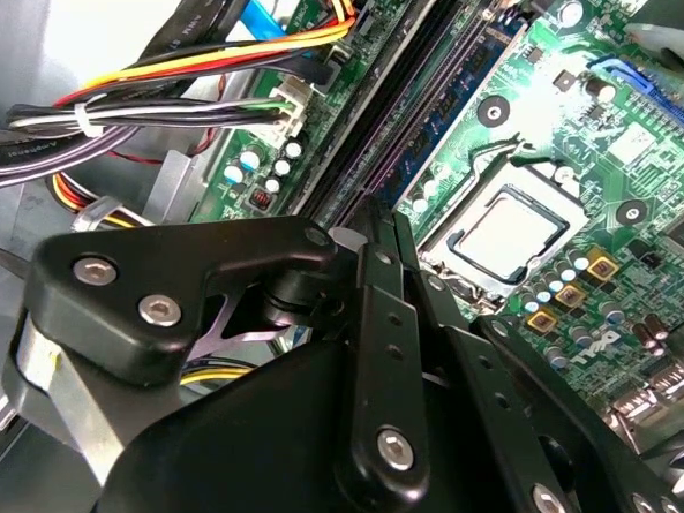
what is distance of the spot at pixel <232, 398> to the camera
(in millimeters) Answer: Roughly 71 millimeters.
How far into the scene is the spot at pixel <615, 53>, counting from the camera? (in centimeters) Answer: 15.6 centimeters.
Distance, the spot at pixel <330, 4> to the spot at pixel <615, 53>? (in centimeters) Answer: roughly 10.2 centimeters
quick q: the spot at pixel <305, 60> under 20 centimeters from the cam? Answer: yes
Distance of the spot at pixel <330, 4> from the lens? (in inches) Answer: Looks like 5.0 inches.
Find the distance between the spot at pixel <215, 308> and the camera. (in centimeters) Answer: 10.1 centimeters, roughly.
